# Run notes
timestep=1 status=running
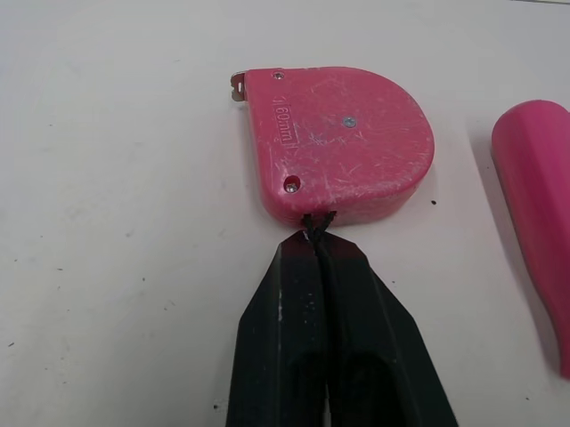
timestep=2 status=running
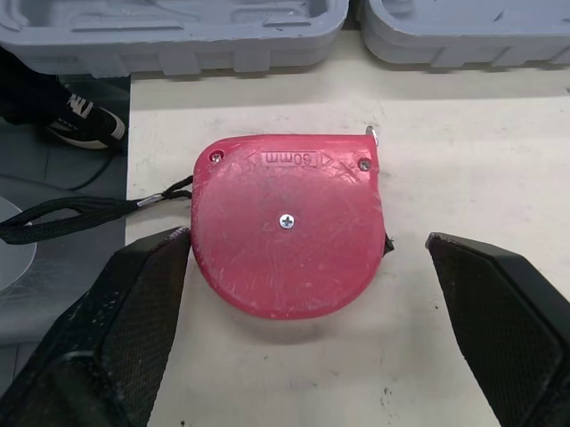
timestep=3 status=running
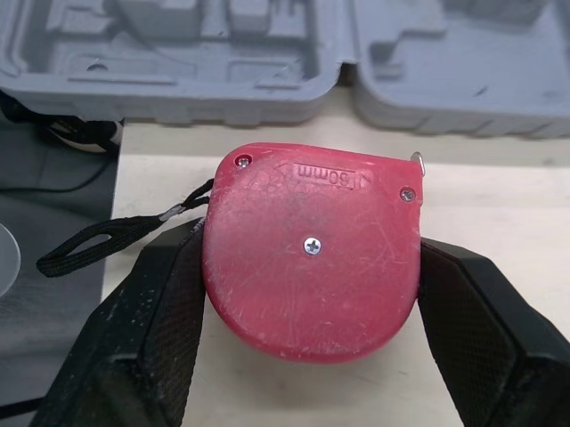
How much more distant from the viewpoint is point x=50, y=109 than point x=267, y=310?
0.036 m
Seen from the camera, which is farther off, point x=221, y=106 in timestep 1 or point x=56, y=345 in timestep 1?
point x=221, y=106 in timestep 1
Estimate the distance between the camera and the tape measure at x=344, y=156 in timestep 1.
0.099 m
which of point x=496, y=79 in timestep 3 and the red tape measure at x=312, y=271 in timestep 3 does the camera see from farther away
point x=496, y=79 in timestep 3
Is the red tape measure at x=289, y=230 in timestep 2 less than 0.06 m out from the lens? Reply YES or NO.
NO
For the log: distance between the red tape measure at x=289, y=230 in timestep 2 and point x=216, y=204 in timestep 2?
0.021 m
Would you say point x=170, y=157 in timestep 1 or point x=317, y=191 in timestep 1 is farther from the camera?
point x=170, y=157 in timestep 1
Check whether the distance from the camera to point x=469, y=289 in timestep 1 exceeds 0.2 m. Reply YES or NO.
NO
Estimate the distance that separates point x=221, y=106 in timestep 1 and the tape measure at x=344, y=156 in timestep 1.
0.062 m
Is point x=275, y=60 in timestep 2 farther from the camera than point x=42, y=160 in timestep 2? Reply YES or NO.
NO
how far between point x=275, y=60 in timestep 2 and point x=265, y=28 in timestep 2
0.013 m
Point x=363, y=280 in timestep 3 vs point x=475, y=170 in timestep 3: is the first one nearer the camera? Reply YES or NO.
YES
